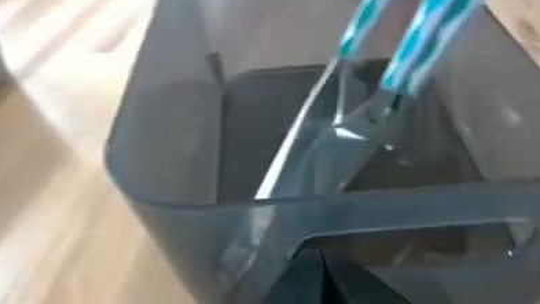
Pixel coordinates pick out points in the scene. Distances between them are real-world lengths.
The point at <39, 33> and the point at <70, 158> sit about six inches from each other.
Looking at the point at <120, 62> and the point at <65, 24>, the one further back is the point at <65, 24>.
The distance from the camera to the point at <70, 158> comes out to nine inches.
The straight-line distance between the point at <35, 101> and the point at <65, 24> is four inches.
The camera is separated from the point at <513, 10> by twelve inches.
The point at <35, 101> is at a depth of eleven inches.
